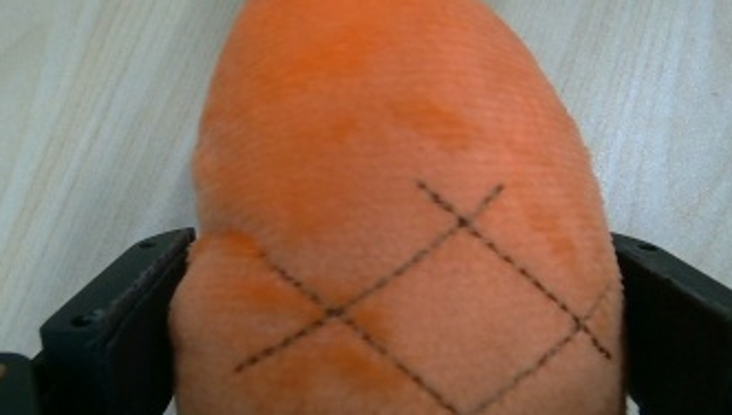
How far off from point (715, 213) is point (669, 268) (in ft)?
0.159

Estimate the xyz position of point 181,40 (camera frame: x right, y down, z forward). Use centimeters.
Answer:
(-4.8, -4.4, 12.4)

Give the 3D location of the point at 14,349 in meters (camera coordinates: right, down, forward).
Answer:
(-0.086, 0.035, 0.112)

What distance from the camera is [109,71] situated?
123 mm

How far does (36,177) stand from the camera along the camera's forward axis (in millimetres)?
119

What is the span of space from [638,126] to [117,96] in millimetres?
130

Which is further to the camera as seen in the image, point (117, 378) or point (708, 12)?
point (708, 12)

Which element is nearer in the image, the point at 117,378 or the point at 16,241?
the point at 117,378

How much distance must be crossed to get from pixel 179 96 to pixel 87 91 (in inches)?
0.99

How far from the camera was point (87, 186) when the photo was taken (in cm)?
11.8

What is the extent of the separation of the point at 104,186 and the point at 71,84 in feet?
0.097

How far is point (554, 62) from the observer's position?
0.122 meters

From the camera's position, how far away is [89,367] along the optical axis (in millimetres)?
61

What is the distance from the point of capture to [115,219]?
117 millimetres

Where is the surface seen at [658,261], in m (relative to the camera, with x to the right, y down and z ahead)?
(0.049, 0.009, 0.082)

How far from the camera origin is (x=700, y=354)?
0.228 ft

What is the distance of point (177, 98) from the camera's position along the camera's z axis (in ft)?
0.400

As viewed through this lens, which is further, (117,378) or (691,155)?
(691,155)

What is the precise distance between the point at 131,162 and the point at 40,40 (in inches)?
1.71

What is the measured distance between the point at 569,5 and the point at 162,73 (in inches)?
4.15

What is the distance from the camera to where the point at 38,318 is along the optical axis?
4.45 inches
